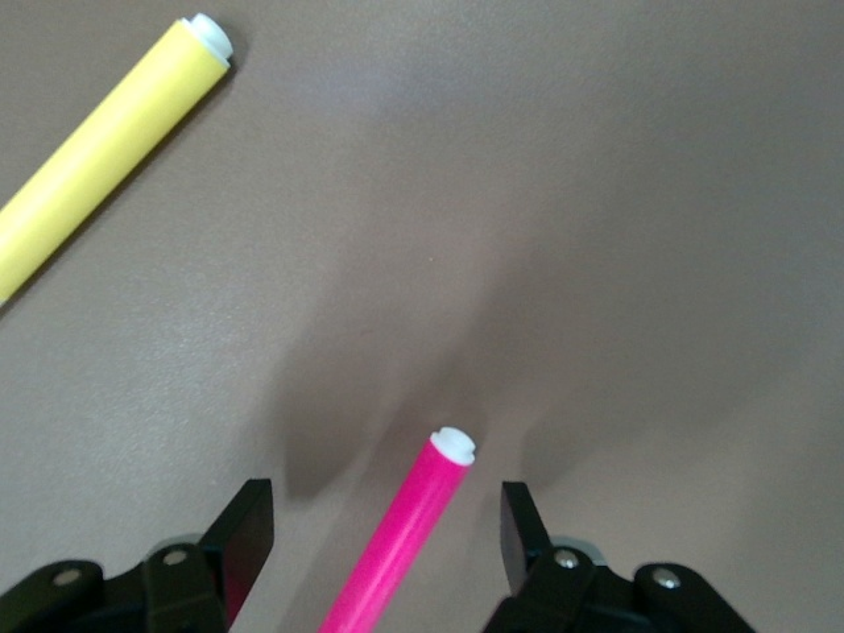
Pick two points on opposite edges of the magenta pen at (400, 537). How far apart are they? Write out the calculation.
Physical span ≈ 1.5 cm
Edge pixels: (378, 525), (420, 549)
Span in pixels = √((420 - 378)² + (549 - 525)²) = 48 px
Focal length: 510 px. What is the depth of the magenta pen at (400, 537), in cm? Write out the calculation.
Depth = focal length · physical span / span in pixels = 510 · 1.5 / 48 = 15.9 cm
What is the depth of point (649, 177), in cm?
15.0
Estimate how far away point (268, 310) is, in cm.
15.2
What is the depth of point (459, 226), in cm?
15.1
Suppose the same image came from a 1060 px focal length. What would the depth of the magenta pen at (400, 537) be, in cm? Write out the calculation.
Depth = focal length · physical span / span in pixels = 1060 · 1.5 / 48 = 33.1 cm
